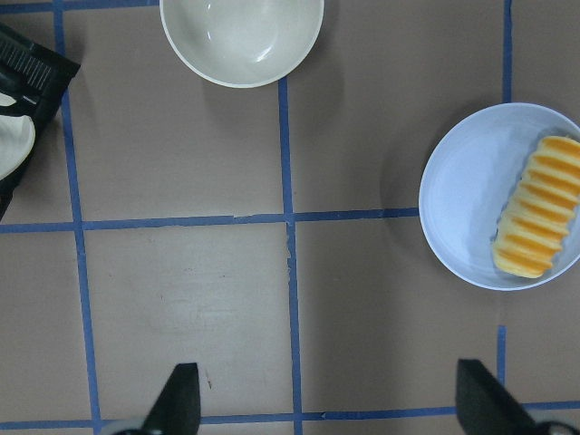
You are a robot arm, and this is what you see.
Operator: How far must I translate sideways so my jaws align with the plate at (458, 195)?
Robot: The arm's lateral step to align the jaws with the plate at (458, 195) is 16.9 centimetres to the right.
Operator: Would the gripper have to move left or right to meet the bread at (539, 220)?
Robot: Relative to the gripper, the bread at (539, 220) is on the right.
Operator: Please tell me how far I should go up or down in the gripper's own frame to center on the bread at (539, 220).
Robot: The gripper's vertical error to the bread at (539, 220), expressed in its own frame, is 2.5 centimetres up.
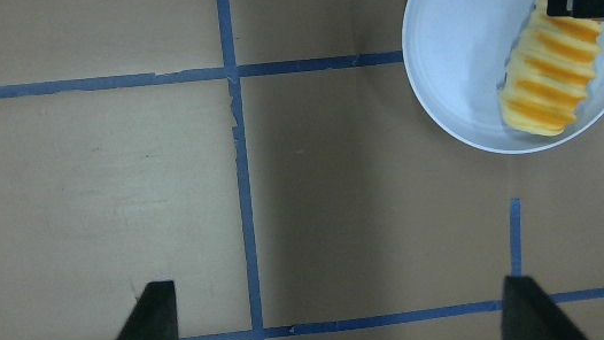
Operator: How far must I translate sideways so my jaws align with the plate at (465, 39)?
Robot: The arm's lateral step to align the jaws with the plate at (465, 39) is 13.0 centimetres to the right.
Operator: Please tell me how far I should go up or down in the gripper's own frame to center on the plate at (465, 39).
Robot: The gripper's vertical error to the plate at (465, 39), expressed in its own frame, is 7.4 centimetres up.
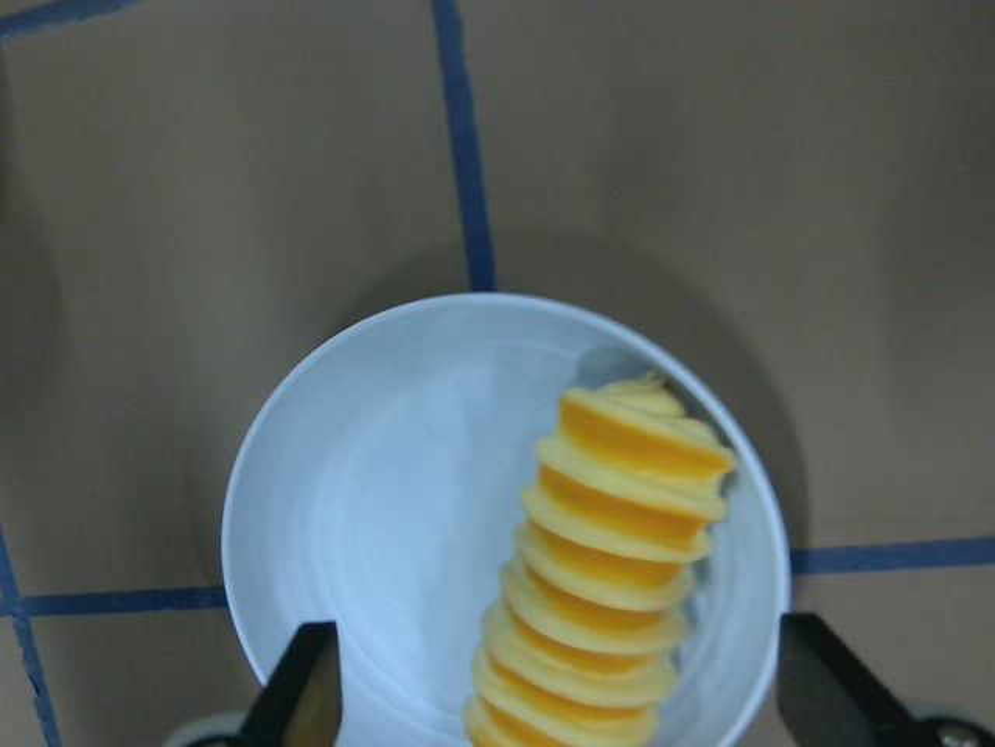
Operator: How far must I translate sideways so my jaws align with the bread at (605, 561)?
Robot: The arm's lateral step to align the jaws with the bread at (605, 561) is 2.0 centimetres to the right.
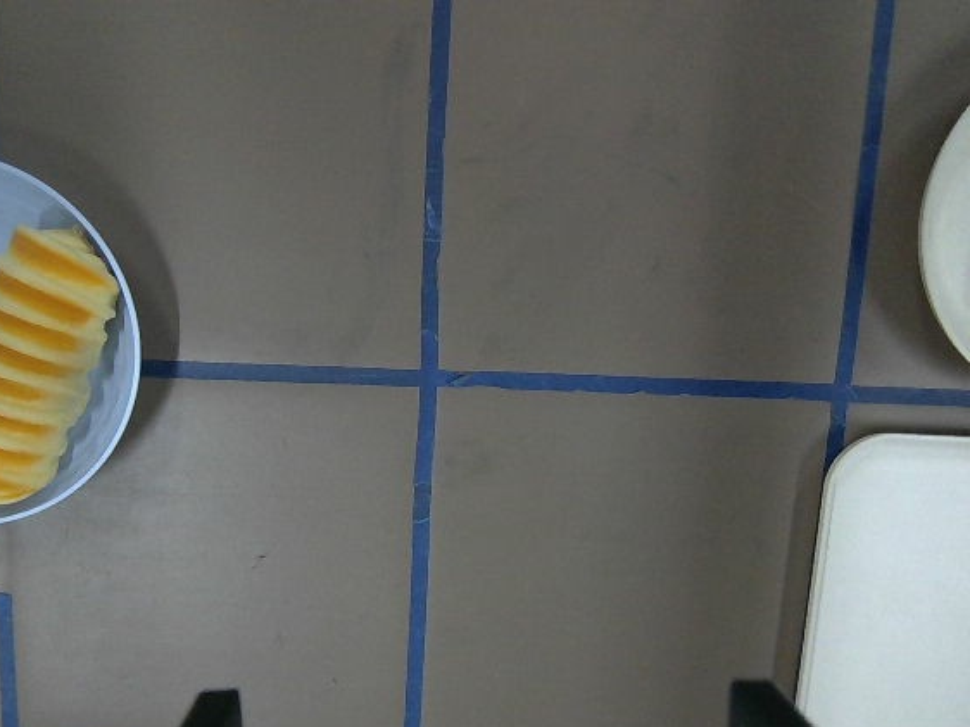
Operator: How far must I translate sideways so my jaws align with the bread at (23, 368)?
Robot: The arm's lateral step to align the jaws with the bread at (23, 368) is 21.8 centimetres to the left.
